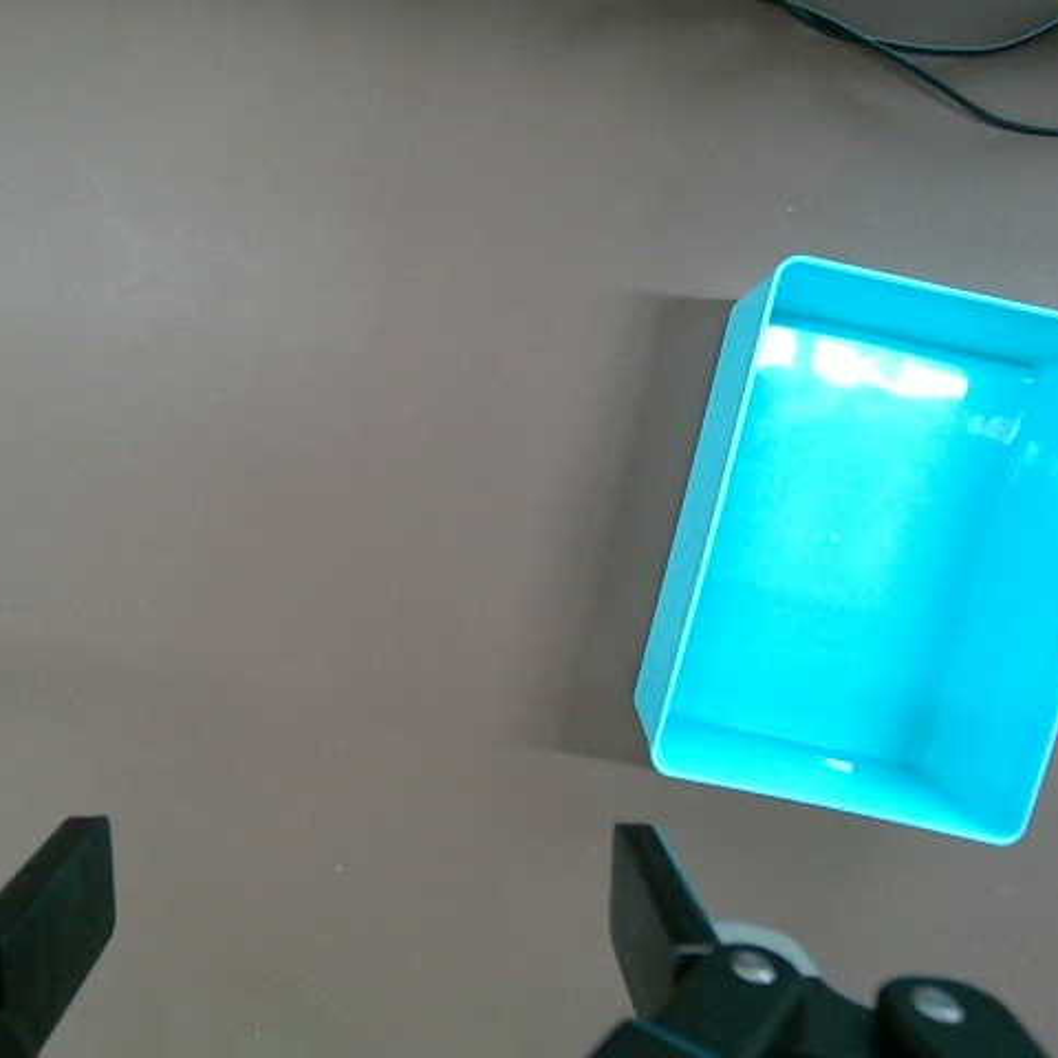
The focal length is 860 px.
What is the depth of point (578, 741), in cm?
63.3
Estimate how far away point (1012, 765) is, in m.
0.53
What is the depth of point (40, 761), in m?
0.65
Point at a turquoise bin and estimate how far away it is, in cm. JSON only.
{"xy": [898, 530], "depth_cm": 60.4}
